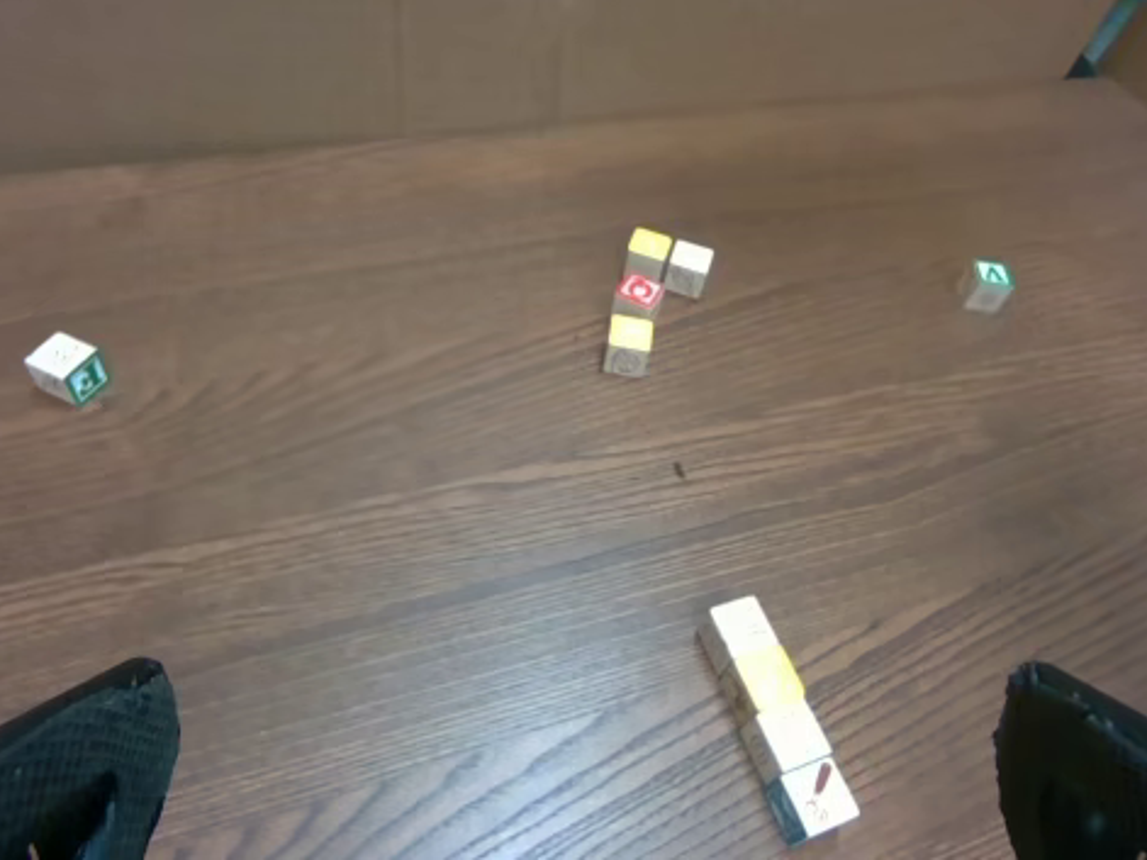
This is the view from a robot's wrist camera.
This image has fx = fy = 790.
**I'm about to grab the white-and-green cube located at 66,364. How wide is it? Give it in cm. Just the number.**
4.1

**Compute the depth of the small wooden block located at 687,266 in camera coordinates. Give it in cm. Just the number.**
61.3

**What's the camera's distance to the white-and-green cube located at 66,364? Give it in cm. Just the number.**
48.0

